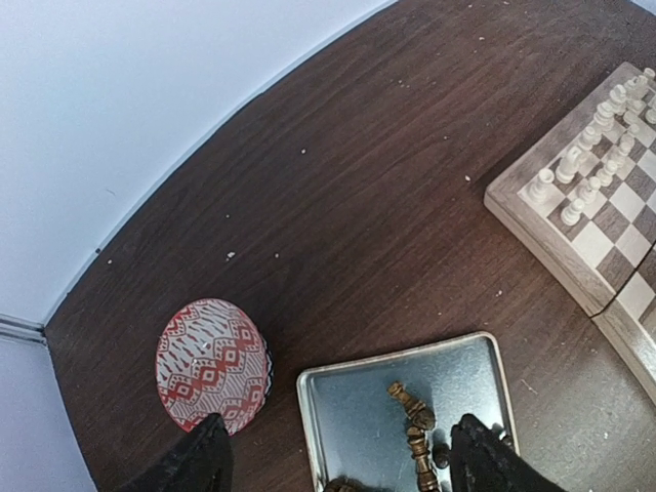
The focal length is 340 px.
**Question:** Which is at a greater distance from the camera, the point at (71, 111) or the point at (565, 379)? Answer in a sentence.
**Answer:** The point at (71, 111) is the more distant one.

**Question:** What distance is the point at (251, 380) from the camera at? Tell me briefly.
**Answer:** Close to 0.293 m.

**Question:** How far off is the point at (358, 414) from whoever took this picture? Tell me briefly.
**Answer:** 0.267 m.

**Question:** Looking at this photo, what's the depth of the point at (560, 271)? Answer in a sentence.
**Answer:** The camera is 0.243 m from the point at (560, 271).

